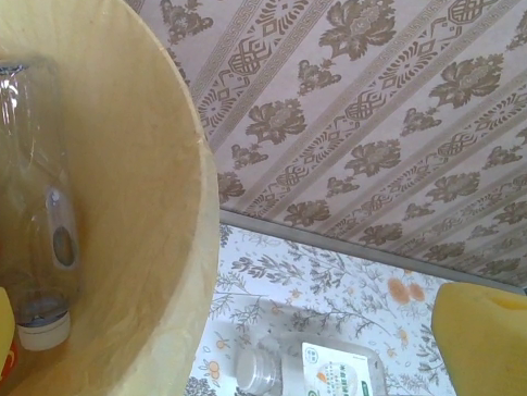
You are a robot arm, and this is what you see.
How should I move, left or right, to get my gripper in line with the white label at pixel (324, 371)?
(a) right (b) left

a

I want to know how far the white label at pixel (324, 371) is from the camera.
(a) 9.5 inches (b) 30.0 inches (c) 16.9 inches (d) 53.2 inches

c

How far above or below the gripper's pointing line does the white label at pixel (324, 371) sit in the in-hand camera?
(a) 12.6 inches up (b) 12.6 inches down

b

